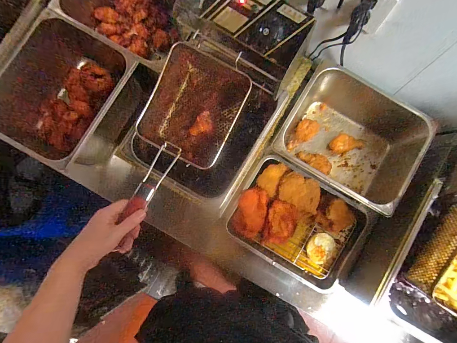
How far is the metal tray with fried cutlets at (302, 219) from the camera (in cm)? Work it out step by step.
Edges: (242, 191), (349, 252)
Actual size ≈ 33.2 cm
Size in the image = √((349 - 242)² + (252 - 191)²) = 123 px
Focal length ≈ 260 px
Distance = focal length × actual size / size in the image = 260 × 33.2 / 123 = 70.2 cm
